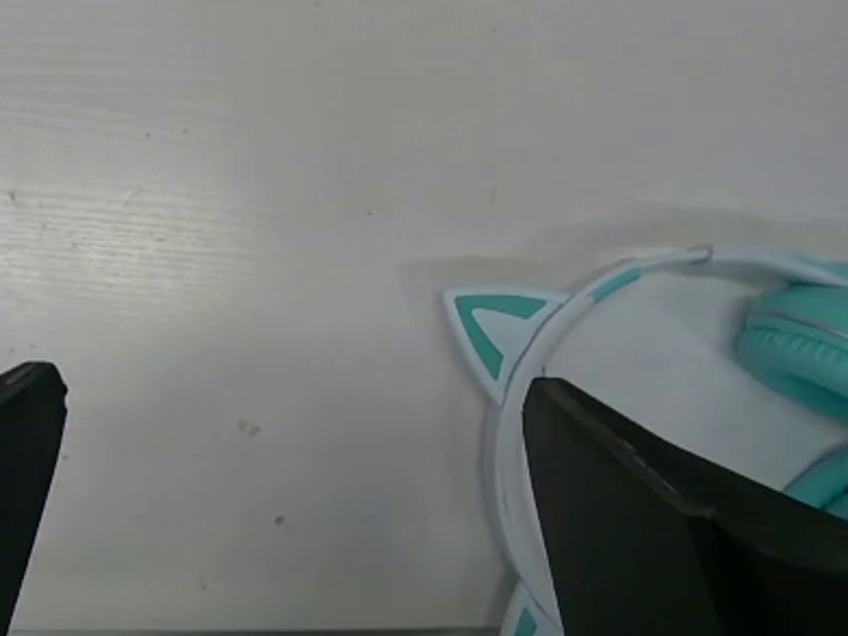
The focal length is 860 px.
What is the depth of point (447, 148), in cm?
36.4
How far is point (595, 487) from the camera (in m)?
0.11
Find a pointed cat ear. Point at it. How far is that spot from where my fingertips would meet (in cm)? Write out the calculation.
Where the fingertips would meet: pixel (288, 387), depth ≈ 14.9 cm
Pointed cat ear: pixel (493, 322), depth ≈ 34.0 cm
Ahead = object depth − fingertip depth = 34.0 − 14.9 = 19.1 cm
Right of the fingertips ≈ 7.4 cm
Down from the fingertips ≈ -0.5 cm
Total distance = √(ahead² + right² + down²) = √(19.1² + 7.4² + (-0.5)²) = 20.5 cm
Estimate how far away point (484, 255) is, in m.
0.37
